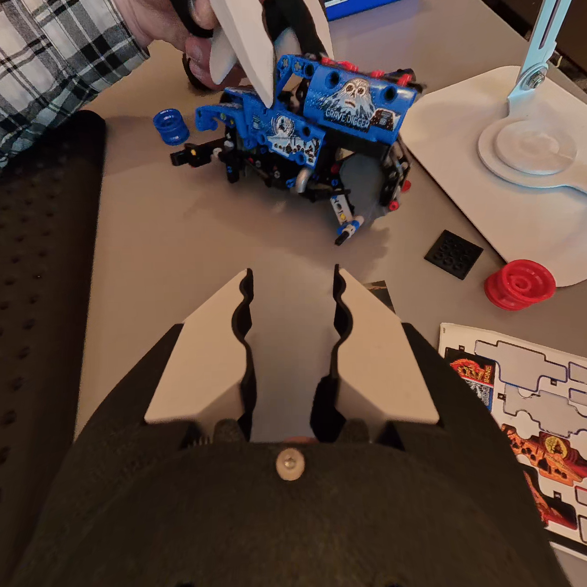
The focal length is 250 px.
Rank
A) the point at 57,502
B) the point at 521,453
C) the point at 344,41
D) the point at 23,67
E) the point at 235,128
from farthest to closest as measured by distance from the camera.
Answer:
the point at 344,41 > the point at 23,67 > the point at 235,128 > the point at 521,453 > the point at 57,502

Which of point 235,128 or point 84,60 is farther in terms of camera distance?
point 84,60

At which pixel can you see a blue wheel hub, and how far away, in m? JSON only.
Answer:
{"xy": [171, 127], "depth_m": 0.262}

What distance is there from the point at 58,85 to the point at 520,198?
42.5 cm

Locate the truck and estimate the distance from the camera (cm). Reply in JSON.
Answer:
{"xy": [317, 127], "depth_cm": 14.8}

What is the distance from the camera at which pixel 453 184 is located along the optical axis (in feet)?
0.713

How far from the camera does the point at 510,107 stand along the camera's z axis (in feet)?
0.778

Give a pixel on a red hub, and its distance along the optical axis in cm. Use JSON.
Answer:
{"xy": [521, 284], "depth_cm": 17.1}

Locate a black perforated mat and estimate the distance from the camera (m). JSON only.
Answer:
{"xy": [41, 254], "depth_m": 0.210}

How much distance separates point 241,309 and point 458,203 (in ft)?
0.694

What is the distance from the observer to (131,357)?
19.1 cm

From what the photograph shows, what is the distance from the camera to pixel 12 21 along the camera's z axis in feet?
0.650

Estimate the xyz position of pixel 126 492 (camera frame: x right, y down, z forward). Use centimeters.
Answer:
(-3.1, 3.7, 4.5)

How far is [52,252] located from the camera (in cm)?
21.0

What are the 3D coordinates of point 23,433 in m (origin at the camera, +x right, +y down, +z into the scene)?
(-0.172, 0.089, 0.158)

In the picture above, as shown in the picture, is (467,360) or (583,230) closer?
(467,360)

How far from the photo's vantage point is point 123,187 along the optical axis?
10.28 inches

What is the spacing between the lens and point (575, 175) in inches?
7.98

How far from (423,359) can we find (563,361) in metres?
0.160

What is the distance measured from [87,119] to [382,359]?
40.4 cm

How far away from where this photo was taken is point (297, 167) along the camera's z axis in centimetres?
18.2

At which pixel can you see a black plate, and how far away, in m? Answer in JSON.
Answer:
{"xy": [453, 254], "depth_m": 0.195}

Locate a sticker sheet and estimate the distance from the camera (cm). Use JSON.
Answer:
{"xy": [524, 413], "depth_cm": 15.2}
